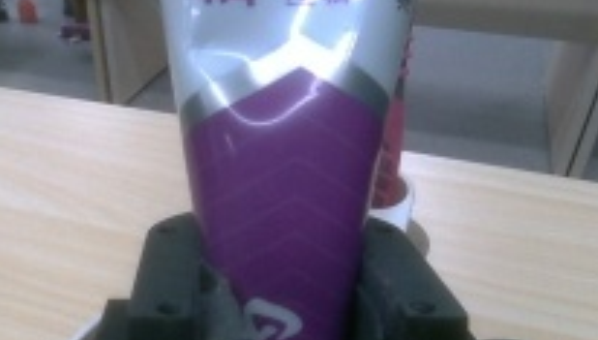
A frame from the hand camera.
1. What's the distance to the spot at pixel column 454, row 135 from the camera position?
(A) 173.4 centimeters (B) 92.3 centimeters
A
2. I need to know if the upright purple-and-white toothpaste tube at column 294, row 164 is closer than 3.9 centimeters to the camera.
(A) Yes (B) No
B
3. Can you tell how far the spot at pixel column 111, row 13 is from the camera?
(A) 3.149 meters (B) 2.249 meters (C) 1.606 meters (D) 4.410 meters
C
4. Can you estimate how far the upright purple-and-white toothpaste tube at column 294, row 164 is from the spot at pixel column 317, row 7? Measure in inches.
0.8 inches.
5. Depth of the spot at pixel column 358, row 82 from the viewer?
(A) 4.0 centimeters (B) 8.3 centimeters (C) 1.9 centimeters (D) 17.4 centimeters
B
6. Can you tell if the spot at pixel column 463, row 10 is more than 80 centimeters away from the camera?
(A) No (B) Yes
B
